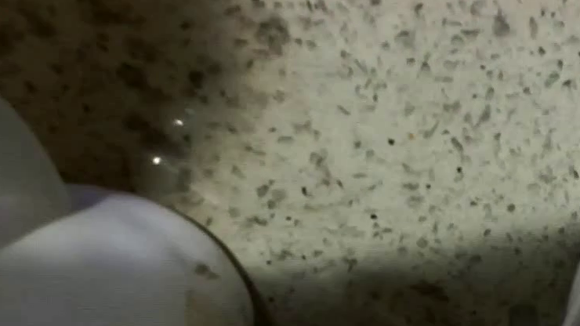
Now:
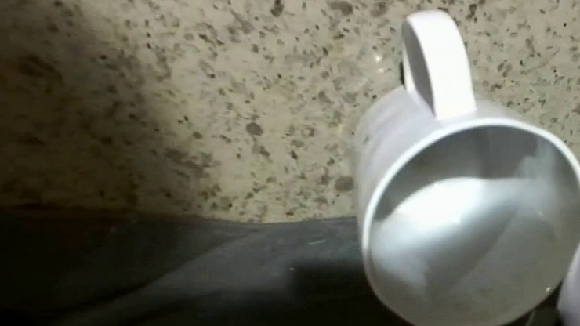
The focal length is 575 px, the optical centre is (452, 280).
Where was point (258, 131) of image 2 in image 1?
out of view
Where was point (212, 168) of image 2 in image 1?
out of view
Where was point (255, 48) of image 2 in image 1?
out of view
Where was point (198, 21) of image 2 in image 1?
out of view
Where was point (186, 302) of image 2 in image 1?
out of view
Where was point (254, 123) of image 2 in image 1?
out of view
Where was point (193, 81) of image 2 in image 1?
out of view
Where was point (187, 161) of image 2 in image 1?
out of view
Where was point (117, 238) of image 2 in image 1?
out of view
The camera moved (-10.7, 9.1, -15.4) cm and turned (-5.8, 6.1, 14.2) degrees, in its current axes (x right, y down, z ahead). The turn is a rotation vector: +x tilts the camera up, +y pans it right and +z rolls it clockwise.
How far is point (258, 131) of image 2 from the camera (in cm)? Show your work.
Match in image 1: out of view, so can't triangulate
Estimated depth ~ 29.9 cm
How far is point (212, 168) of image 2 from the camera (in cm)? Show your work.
Match in image 1: out of view, so can't triangulate
Estimated depth ~ 30.3 cm
